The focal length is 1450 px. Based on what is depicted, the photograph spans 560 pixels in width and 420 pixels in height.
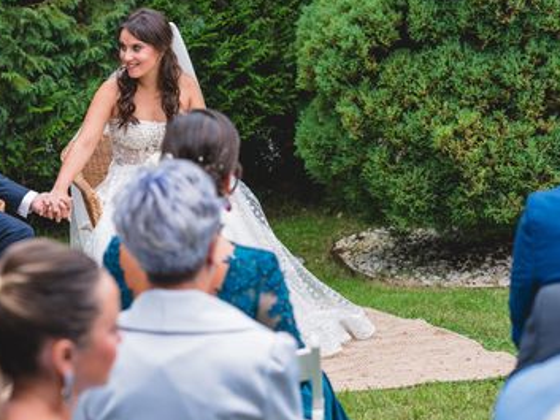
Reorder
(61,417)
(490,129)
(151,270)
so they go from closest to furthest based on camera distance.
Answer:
(61,417) → (151,270) → (490,129)

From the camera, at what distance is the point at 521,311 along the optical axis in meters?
4.02

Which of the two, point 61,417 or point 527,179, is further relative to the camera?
point 527,179

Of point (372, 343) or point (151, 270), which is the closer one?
point (151, 270)

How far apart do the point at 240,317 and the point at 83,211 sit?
4622 millimetres

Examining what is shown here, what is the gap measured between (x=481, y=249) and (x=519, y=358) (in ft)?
21.0

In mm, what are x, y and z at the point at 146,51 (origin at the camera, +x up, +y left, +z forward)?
(795, 668, 7260)

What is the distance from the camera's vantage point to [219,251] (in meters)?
3.93

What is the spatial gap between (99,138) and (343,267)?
3.05 meters

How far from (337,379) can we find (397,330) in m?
1.02

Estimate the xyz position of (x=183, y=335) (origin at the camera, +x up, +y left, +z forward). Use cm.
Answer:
(-28, 21, 320)

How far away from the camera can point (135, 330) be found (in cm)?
323

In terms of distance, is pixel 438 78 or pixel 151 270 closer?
pixel 151 270

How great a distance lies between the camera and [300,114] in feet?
32.8

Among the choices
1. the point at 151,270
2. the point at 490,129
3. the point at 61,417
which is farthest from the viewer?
the point at 490,129

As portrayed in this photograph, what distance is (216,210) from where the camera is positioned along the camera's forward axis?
327cm

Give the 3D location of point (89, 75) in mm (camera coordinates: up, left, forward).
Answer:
(975, 1374, 10444)

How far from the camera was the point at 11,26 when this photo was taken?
10.0 m

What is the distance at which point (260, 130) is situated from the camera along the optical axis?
458 inches

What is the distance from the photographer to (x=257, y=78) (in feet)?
35.8

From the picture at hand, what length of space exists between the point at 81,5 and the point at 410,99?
9.25ft

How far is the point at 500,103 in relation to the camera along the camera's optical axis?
904cm

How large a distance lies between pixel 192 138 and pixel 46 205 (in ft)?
8.79
